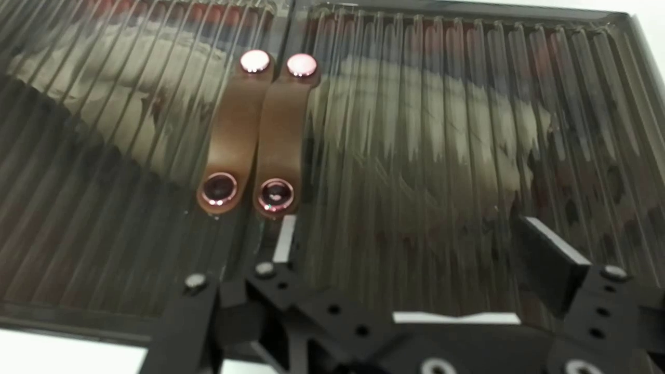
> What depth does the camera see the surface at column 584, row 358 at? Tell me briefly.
Roughly 2.9 inches.
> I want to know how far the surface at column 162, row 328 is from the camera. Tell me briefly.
Around 3.6 inches.
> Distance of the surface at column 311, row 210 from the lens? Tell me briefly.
7.4 inches or so.
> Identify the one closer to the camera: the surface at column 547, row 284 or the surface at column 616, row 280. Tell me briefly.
The surface at column 616, row 280, by the look of it.
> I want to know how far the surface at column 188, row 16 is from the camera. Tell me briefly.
Somewhere near 9.9 inches.
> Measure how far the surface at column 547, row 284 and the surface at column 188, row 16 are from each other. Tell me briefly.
10.0 inches or so.
